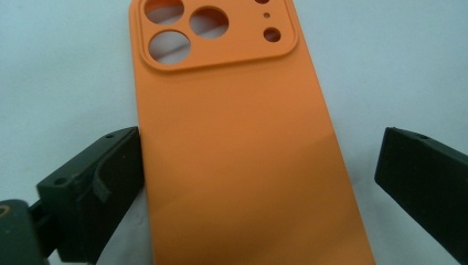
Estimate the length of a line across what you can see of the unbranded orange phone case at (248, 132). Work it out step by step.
True size ≈ 7.3 cm
Opposite edges: (143, 144), (332, 124)
Size in pixels = √((332 − 143)² + (144 − 124)²) = 190 px
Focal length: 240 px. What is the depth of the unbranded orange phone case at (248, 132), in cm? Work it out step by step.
Depth = focal length × true size ÷ size in pixels = 240 × 7.3 ÷ 190 = 9.2 cm
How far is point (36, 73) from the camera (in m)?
0.10
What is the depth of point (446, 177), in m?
0.06
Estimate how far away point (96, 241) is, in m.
0.06
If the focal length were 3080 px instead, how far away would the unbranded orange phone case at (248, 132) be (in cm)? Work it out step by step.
Depth = focal length × true size ÷ size in pixels = 3080 × 7.3 ÷ 190 = 118.3 cm
